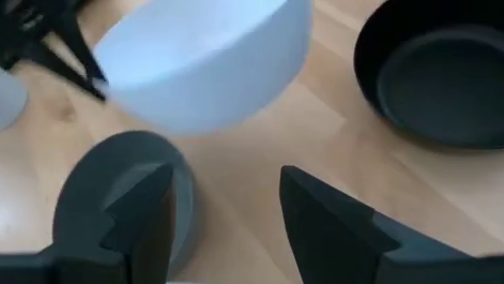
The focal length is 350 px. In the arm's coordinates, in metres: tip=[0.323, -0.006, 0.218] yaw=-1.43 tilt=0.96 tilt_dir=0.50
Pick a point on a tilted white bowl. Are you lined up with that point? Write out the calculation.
Tilted white bowl: pixel (203, 36)
Spot straight below the gripper: (338, 265)
Offset right in the image ≈ -0.059 m
Offset up in the image ≈ 0.167 m
Image right, in the arm's axes = (cos(yaw), sin(yaw)) = (cos(-1.43), sin(-1.43)) = (0.140, -0.990)
Image up, in the arm's axes = (-sin(yaw), cos(yaw)) = (0.990, 0.140)
Move = offset right × image right + offset up × image up = -0.059 × (0.140, -0.990) + 0.167 × (0.990, 0.140) = (0.157, 0.082) m
New position = tip + move = (0.323, -0.006) + (0.157, 0.082) = (0.480, 0.076) m
Length of the move = √(0.157² + 0.082²) = 0.177 m
Lined up (within 0.02 m)? 0.177 ≥ 0.02, so no
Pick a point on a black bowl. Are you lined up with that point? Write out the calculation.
Black bowl: pixel (455, 64)
Spot straight below the gripper: (338, 265)
Offset right in the image ≈ 0.133 m
Offset up in the image ≈ 0.163 m
Image right, in the arm's axes = (cos(yaw), sin(yaw)) = (cos(-1.43), sin(-1.43)) = (0.140, -0.990)
Image up, in the arm's axes = (-sin(yaw), cos(yaw)) = (0.990, 0.140)
Move = offset right × image right + offset up × image up = 0.133 × (0.140, -0.990) + 0.163 × (0.990, 0.140) = (0.180, -0.109) m
New position = tip + move = (0.323, -0.006) + (0.180, -0.109) = (0.503, -0.115) m
Length of the move = √(0.180² + (-0.109)²) = 0.210 m
Lined up (within 0.02 m)? 0.210 ≥ 0.02, so no
